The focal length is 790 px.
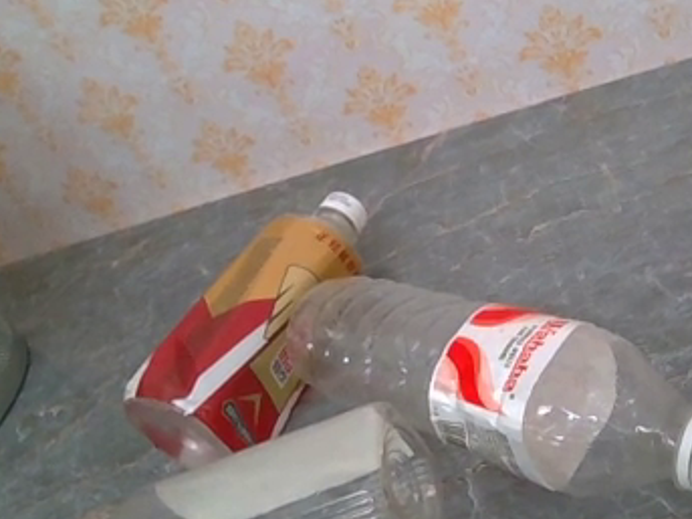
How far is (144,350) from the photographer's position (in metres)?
0.558

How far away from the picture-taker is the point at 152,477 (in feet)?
1.480

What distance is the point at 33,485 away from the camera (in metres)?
0.499

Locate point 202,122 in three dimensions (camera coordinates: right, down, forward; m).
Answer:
(-0.112, -0.109, 0.659)

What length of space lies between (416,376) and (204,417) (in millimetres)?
109

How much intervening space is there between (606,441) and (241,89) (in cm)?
44.5

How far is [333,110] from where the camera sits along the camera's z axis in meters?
0.624

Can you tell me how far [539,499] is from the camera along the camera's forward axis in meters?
0.319

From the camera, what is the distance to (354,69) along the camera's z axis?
59.9 cm

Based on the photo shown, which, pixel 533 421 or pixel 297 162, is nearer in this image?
pixel 533 421

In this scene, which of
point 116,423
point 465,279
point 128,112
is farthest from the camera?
point 128,112

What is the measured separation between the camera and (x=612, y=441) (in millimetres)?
271

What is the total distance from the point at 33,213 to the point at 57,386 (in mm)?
243

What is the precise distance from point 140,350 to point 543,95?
33.9 centimetres

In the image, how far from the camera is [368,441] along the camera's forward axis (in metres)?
0.294

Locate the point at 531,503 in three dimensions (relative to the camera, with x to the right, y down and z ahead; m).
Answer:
(0.078, 0.103, 0.319)

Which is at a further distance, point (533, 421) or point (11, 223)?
point (11, 223)

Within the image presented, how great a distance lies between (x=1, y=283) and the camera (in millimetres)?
763

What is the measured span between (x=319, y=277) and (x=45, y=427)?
23.1 cm

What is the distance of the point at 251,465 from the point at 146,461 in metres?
0.170

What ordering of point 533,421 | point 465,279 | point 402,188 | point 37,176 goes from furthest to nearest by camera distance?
point 37,176, point 402,188, point 465,279, point 533,421

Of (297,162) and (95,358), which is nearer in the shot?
(95,358)

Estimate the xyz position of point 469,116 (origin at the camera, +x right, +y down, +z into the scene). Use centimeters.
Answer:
(9.4, -10.9, 59.9)
